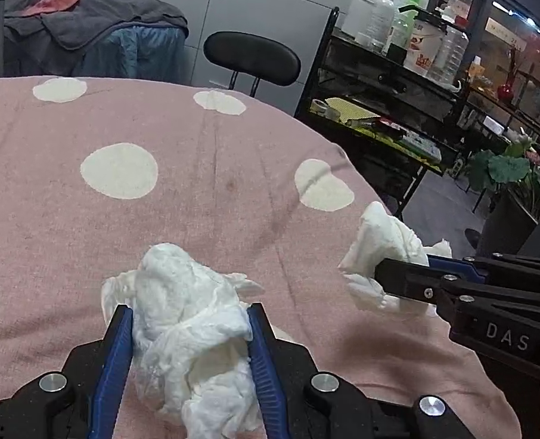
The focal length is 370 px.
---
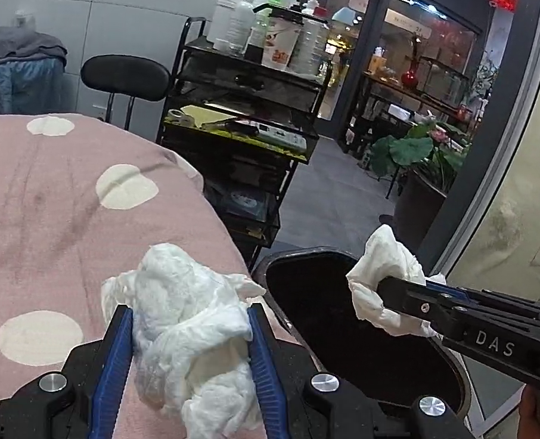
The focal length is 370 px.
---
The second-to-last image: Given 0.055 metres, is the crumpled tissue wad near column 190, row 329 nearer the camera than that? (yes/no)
No.
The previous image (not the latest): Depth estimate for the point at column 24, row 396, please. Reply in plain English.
It's about 0.060 metres away.
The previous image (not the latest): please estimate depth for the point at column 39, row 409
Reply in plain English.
Somewhere near 0.058 metres.
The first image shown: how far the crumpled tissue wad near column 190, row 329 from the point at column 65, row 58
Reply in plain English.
Best guess: 0.787 metres.
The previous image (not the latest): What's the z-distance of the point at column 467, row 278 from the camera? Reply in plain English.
Roughly 0.181 metres from the viewpoint.
